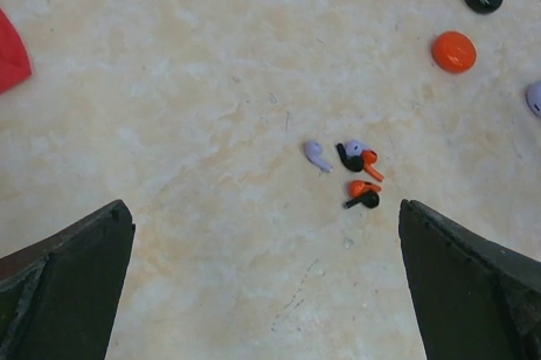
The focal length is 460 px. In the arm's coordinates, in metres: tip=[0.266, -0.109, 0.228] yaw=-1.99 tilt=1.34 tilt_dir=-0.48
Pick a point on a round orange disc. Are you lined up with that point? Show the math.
Round orange disc: at (452, 49)
Spot straight below the gripper: (197, 306)
Error right in the image ≈ 0.252 m
Error up in the image ≈ 0.269 m
Image right, in the arm's axes = (cos(yaw), sin(yaw)) = (cos(-1.99), sin(-1.99)) = (-0.407, -0.913)
Image up, in the arm's axes = (-sin(yaw), cos(yaw)) = (0.913, -0.407)
Move = error right · image right + error up · image up = 0.252 · (-0.407, -0.913) + 0.269 · (0.913, -0.407) = (0.143, -0.340) m
New position = tip + move = (0.266, -0.109) + (0.143, -0.340) = (0.409, -0.449) m
Length of the move = √(0.143² + (-0.340)²) = 0.369 m
Lined up (within 0.02 m)? 0.369 ≥ 0.02, so no
